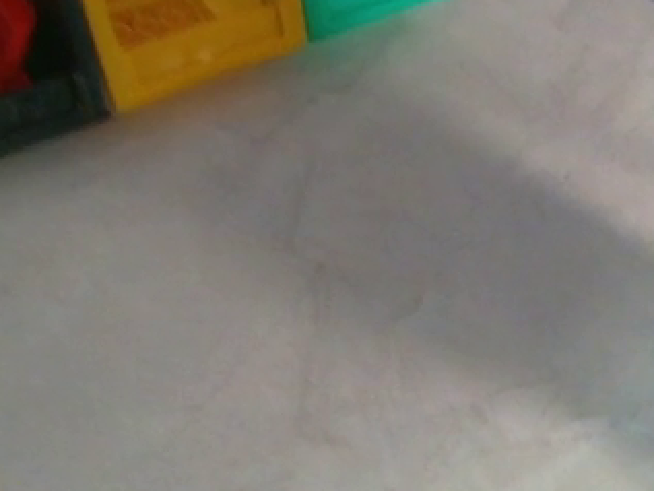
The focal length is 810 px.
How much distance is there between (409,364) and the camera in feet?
1.33

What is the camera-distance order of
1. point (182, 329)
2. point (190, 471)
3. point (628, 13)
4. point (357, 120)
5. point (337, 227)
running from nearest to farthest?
point (190, 471) → point (182, 329) → point (337, 227) → point (357, 120) → point (628, 13)

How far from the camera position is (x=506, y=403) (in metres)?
0.41

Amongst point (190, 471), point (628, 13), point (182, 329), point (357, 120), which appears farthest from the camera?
point (628, 13)

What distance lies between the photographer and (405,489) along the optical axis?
0.38m

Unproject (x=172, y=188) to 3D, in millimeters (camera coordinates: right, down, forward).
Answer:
(-80, -30, 422)

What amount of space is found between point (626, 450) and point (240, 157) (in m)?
0.25

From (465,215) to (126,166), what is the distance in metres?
0.19

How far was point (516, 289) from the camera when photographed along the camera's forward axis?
1.457ft

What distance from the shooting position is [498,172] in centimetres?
48.1

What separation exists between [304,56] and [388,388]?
0.21 metres

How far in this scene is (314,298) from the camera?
1.349 feet

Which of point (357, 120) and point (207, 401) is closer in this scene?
point (207, 401)

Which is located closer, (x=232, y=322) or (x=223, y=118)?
(x=232, y=322)

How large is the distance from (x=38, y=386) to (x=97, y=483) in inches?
1.96

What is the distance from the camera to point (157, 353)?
37.8cm

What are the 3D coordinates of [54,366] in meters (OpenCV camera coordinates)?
(-0.120, 0.053, 0.364)

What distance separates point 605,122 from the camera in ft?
1.72

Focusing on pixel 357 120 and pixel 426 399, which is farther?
pixel 357 120

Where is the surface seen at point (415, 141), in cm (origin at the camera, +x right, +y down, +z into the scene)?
(5.3, -6.2, 47.8)

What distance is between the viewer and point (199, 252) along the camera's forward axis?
1.340ft

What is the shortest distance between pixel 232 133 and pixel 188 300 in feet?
0.34
